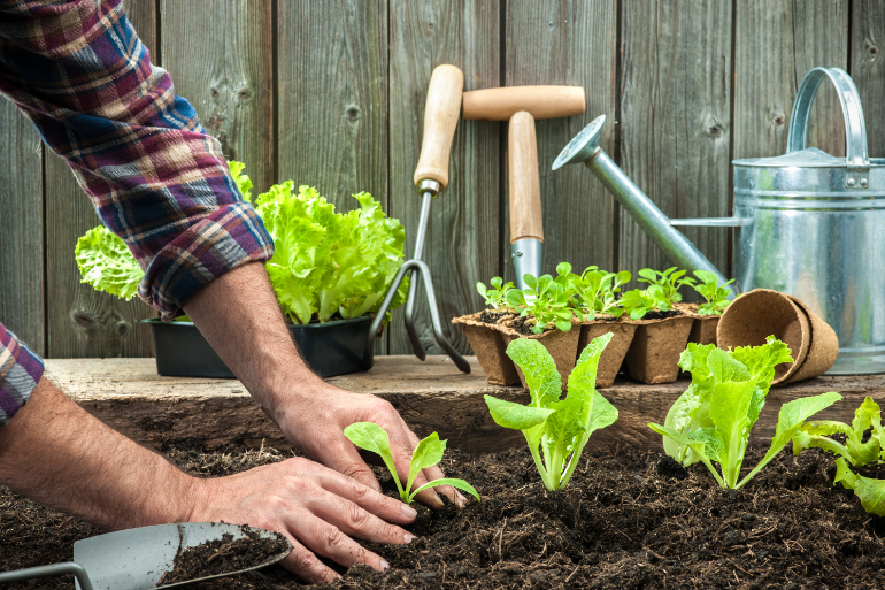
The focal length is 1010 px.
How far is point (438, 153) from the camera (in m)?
1.09
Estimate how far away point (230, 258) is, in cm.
82.1
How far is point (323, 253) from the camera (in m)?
1.02
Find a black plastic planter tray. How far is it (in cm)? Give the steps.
Position in the image: (309, 342)
Edge pixels: (155, 351), (364, 346)
Size in the image = sqrt((364 - 155)**2 + (351 - 346)**2) = 209 px
Actual size ~ 21.1 cm
Depth = focal length * actual size / size in the image = 1010 * 21.1 / 209 = 102.0 cm
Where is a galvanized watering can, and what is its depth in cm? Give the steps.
Position in the image: (790, 222)
Edge pixels: (590, 123), (884, 273)
Size in the image = sqrt((884 - 590)**2 + (273 - 123)**2) = 330 px
Actual size ~ 32.9 cm
Depth = focal length * actual size / size in the image = 1010 * 32.9 / 330 = 100.7 cm
